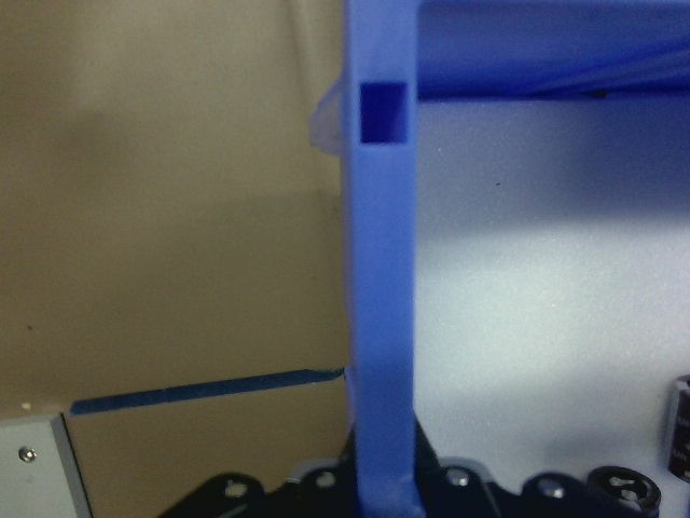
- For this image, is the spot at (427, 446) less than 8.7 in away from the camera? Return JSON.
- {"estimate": true}
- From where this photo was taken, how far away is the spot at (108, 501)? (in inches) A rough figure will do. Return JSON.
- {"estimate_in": 13}
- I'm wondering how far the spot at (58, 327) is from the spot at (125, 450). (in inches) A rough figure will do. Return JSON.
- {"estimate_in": 3}
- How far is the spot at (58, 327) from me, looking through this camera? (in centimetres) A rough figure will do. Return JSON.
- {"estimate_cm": 30}
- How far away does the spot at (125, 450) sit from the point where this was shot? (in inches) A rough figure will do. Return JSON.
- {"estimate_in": 12}
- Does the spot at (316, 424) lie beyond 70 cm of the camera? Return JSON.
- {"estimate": false}
